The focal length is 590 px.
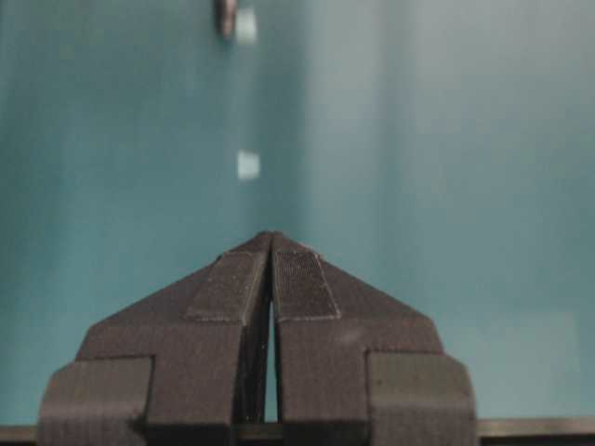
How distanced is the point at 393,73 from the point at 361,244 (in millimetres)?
107

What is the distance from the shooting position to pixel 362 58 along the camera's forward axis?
35.8 cm

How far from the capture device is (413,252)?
0.336 meters

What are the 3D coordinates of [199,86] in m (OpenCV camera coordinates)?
(-0.051, -0.078, 0.348)

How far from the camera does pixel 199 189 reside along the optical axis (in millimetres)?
336

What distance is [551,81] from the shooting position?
36.1 centimetres

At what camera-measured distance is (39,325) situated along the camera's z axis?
1.043 feet

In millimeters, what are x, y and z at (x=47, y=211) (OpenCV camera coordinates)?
(-133, -4, 330)

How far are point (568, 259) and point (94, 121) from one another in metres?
0.285

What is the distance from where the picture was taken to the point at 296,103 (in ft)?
1.147

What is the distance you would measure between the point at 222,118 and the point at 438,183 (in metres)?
0.131

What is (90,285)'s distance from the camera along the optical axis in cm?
32.4

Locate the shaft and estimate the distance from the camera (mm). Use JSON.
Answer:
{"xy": [226, 18], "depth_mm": 356}

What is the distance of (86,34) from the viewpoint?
351 millimetres

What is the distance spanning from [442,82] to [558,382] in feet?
0.607
